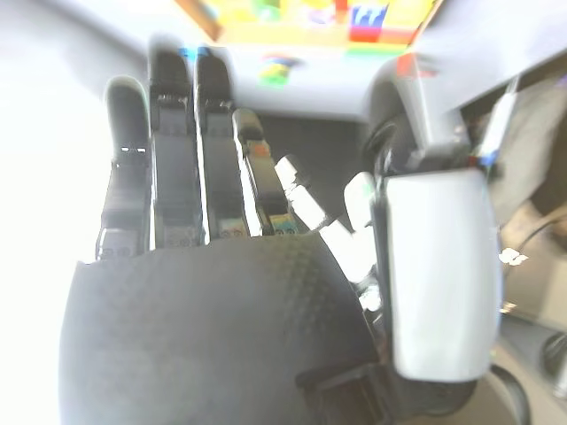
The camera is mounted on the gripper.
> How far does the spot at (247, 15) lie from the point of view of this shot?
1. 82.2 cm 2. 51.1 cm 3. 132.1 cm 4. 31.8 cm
4
